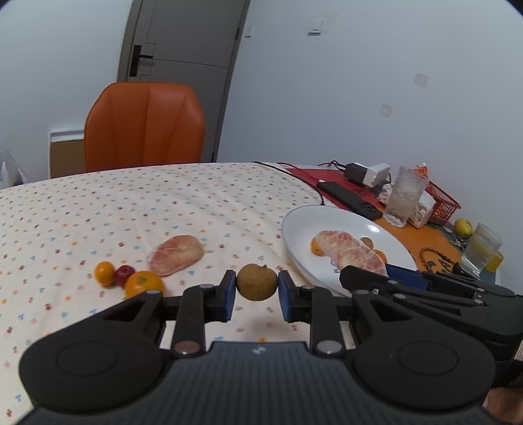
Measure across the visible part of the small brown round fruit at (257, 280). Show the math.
Real span ≈ 2.3 cm
Endpoints: (257, 264), (257, 300)
Span in the image = 300 - 264 = 36 px
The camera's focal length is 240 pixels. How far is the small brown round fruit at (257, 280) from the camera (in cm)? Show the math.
Depth = focal length · real span / span in the image = 240 · 2.3 / 36 = 15.3 cm
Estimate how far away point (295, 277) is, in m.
0.275
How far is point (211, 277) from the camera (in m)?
0.257
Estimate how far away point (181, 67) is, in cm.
144.8
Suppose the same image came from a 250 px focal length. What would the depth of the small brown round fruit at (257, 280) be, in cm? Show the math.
Depth = focal length · real span / span in the image = 250 · 2.3 / 36 = 16.0 cm
